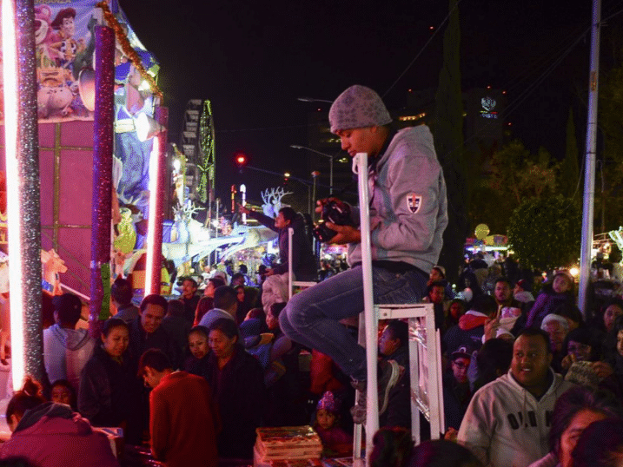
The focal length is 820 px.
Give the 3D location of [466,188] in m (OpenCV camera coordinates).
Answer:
(7.07, -2.05, 38.56)

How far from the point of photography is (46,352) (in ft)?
24.6

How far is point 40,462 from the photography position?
13.1 feet

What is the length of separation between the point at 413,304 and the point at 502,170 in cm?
5318

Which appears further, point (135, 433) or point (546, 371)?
point (135, 433)

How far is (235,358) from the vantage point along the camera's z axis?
6895 mm

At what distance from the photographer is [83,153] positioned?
2078 centimetres

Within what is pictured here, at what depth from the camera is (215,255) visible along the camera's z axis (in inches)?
1557

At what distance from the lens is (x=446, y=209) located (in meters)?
4.43

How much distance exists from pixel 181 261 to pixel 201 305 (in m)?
15.1

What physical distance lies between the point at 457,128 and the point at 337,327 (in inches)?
1395

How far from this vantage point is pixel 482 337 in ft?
31.6

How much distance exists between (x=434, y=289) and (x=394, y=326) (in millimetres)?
4624

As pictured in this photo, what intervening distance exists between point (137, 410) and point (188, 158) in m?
40.6

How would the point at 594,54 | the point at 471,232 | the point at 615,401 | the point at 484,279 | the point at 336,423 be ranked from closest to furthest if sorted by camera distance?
1. the point at 615,401
2. the point at 336,423
3. the point at 594,54
4. the point at 484,279
5. the point at 471,232

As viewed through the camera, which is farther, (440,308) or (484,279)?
(484,279)

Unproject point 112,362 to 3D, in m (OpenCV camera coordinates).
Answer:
(-1.70, 1.10, 6.88)

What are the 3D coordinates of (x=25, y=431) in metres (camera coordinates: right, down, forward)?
(-1.51, 1.05, 4.22)

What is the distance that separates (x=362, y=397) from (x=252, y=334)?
4.76m

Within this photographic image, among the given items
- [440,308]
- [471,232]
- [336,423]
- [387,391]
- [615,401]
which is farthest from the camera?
[471,232]

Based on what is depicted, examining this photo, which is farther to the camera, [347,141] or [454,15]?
[454,15]

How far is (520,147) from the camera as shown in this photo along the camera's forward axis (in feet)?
182

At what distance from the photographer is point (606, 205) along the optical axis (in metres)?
46.1
